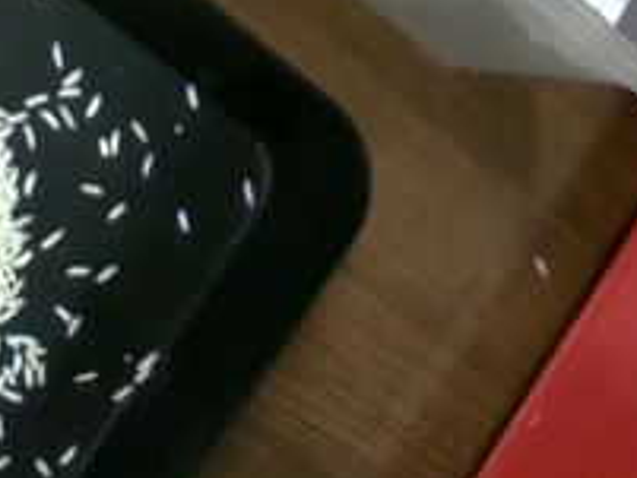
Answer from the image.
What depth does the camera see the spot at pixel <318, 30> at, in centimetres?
29.2 centimetres
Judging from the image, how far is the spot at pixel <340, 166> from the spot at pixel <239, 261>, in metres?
0.044 metres
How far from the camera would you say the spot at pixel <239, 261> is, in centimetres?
28.5 centimetres
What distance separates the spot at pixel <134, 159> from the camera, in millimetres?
272 millimetres
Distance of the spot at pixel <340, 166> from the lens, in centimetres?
26.1 centimetres
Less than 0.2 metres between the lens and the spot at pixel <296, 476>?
no
